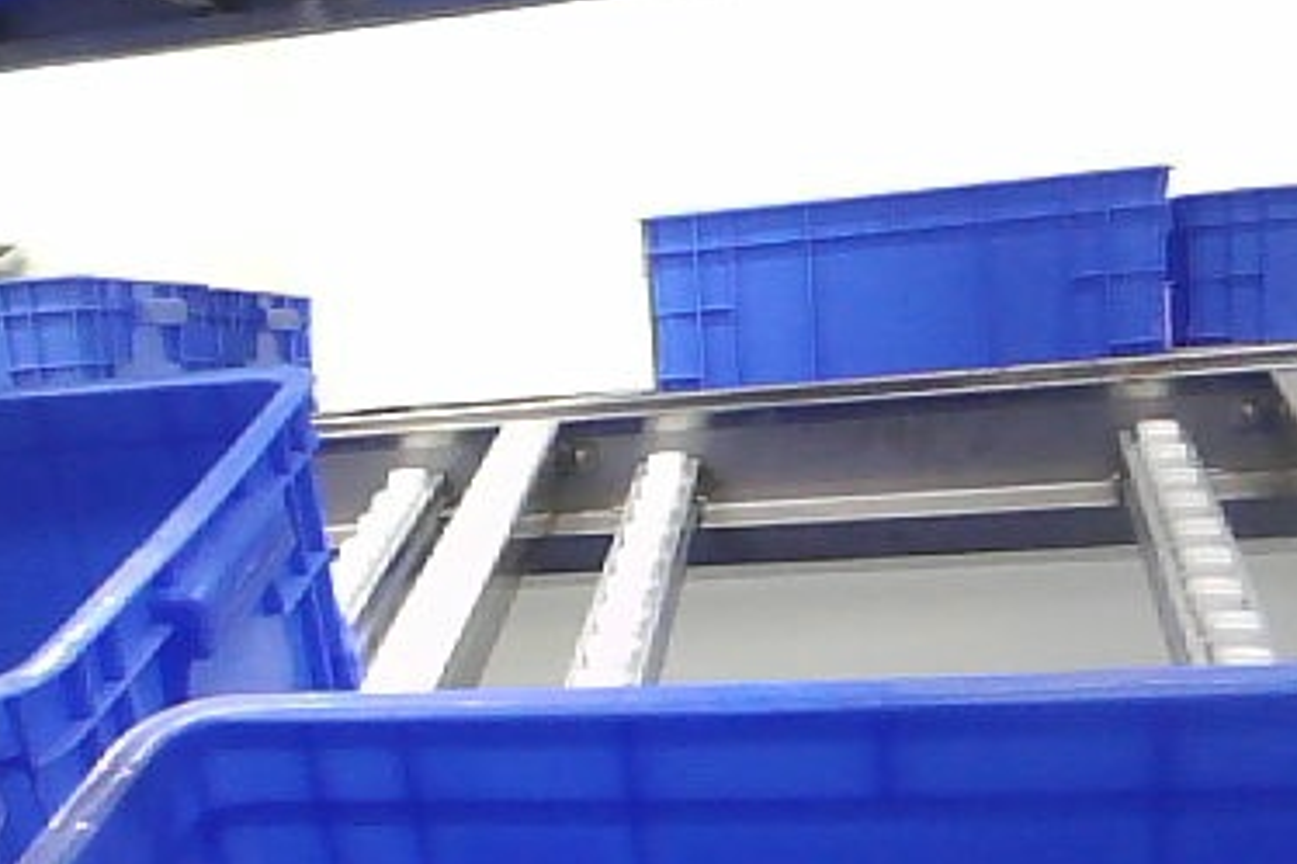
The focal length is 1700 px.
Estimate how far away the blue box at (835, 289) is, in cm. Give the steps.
Real span: about 41.7 cm
Edges: (654, 307), (1165, 258)
Span in the image = sqrt((1165 - 654)^2 + (307 - 258)^2) = 513 px
Depth = focal length * real span / span in the image = 1700 * 41.7 / 513 = 138.2 cm
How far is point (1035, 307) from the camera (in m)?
1.427
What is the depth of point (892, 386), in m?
1.114
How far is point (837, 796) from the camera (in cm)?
46.6
